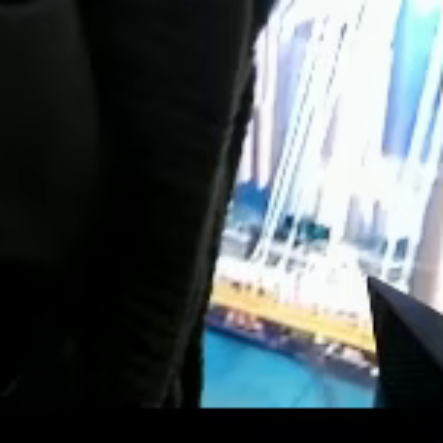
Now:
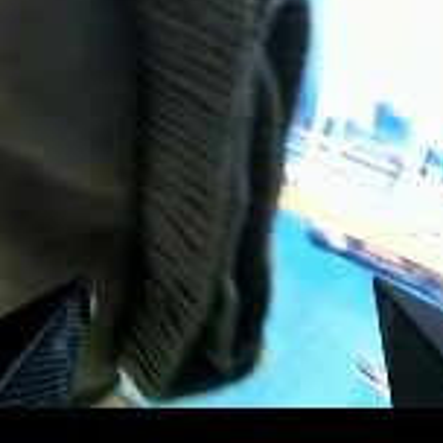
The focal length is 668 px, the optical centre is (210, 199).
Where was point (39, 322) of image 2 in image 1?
on the gripper
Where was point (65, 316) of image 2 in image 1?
on the gripper
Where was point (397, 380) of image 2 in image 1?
on the gripper
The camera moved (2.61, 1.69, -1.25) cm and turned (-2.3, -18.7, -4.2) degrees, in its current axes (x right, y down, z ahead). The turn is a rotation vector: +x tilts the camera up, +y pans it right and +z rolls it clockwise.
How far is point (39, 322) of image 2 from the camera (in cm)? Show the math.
Same point in image 1: it moves with the camera, so can't triangulate
Depth by eye ≈ 14.8 cm
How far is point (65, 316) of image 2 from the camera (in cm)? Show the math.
Same point in image 1: it moves with the camera, so can't triangulate
Depth by eye ≈ 15.9 cm
